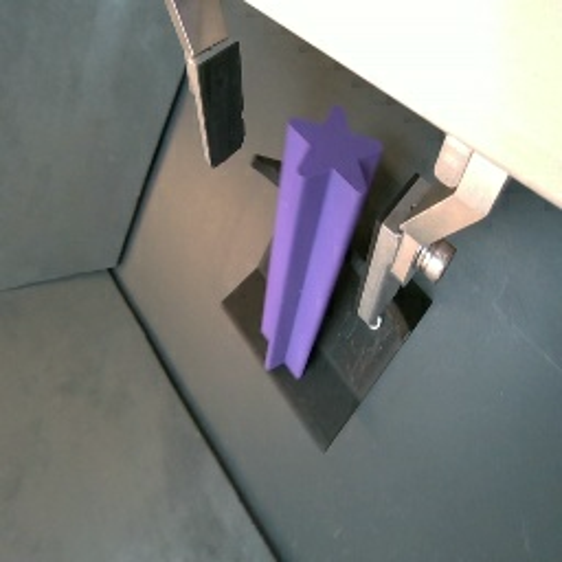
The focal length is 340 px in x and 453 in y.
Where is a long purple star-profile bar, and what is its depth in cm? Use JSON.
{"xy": [328, 170], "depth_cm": 14.2}
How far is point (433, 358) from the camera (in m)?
0.24
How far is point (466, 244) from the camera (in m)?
0.22
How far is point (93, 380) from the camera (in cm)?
37.2
